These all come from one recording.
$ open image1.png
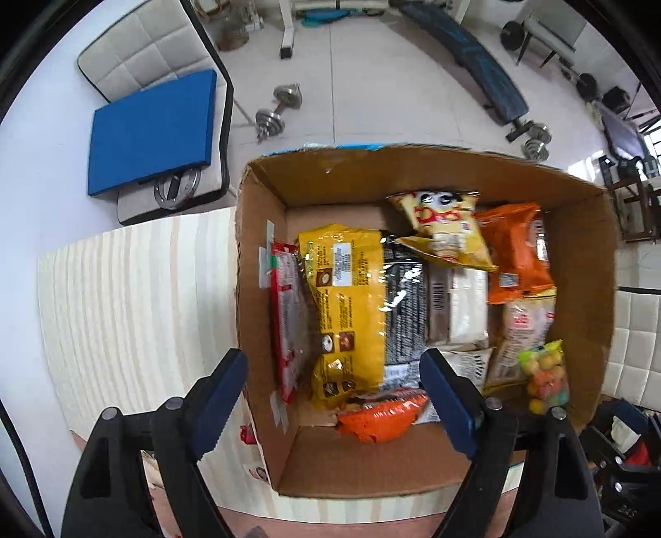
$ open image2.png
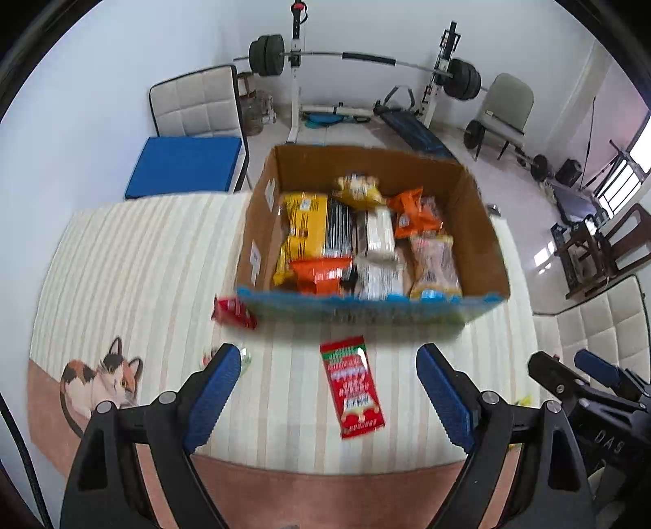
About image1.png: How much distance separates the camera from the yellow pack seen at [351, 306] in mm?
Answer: 208 mm
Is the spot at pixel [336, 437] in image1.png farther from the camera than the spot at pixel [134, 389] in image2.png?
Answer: No
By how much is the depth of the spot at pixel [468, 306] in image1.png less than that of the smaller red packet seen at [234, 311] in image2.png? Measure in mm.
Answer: 99 mm
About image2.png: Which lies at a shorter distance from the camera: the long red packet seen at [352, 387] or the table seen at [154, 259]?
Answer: The long red packet
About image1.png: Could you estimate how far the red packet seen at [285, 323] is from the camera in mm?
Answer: 195 mm
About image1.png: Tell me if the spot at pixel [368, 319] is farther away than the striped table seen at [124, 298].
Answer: No
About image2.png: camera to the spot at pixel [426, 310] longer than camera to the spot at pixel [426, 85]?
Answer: No
